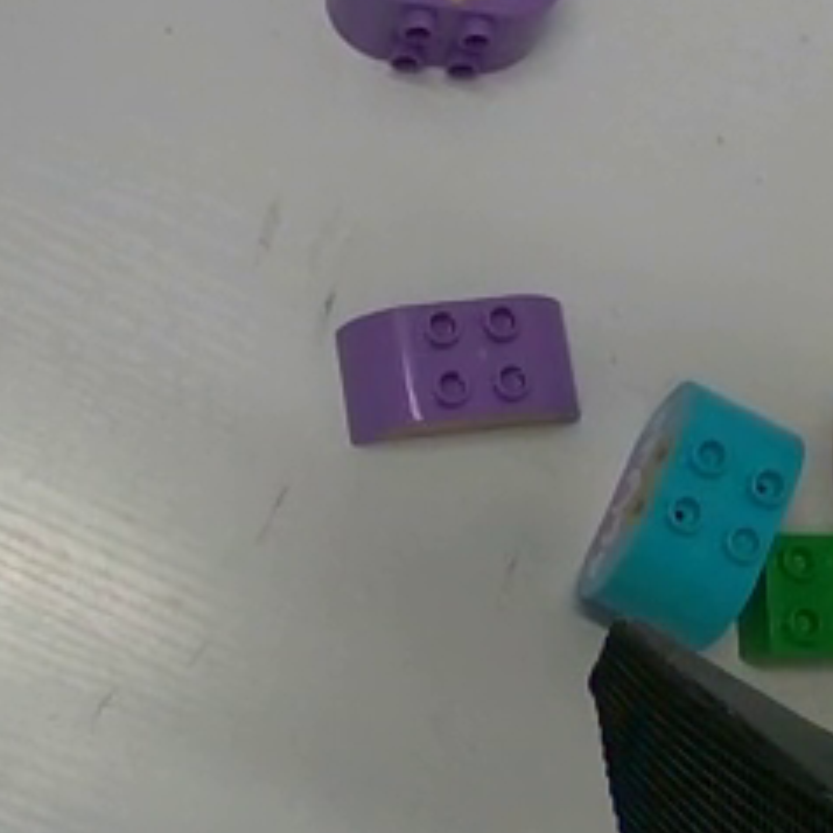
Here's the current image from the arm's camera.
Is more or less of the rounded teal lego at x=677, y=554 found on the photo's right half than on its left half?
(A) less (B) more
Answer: B
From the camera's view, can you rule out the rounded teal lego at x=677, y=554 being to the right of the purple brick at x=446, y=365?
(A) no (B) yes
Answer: A
